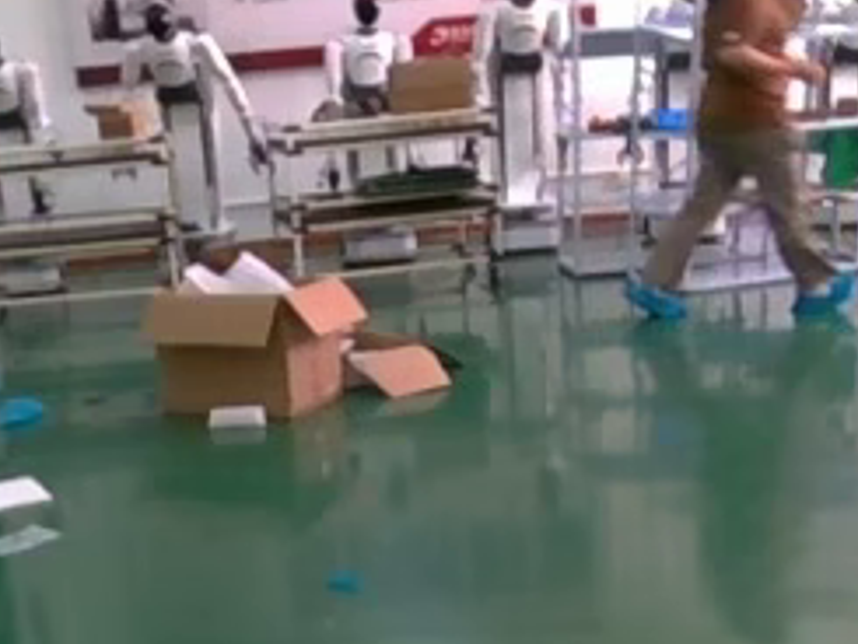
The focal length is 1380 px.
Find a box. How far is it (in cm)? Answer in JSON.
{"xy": [232, 351], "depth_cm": 435.7}
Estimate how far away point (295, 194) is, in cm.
715.0
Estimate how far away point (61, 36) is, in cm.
703.9
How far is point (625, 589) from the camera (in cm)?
311.2
